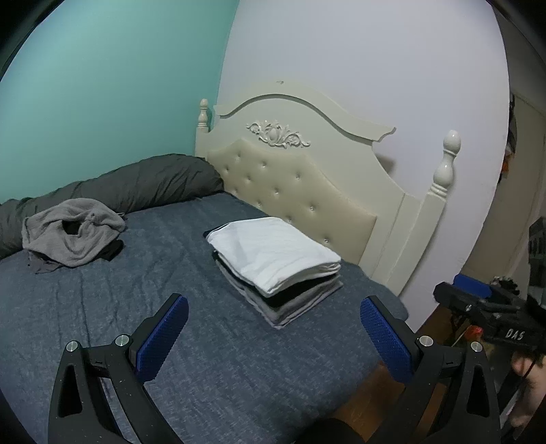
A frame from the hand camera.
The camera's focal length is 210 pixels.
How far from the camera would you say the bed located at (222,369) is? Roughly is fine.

approx. 15 inches

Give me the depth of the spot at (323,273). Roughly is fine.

approx. 21 inches

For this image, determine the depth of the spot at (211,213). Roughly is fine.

approx. 39 inches

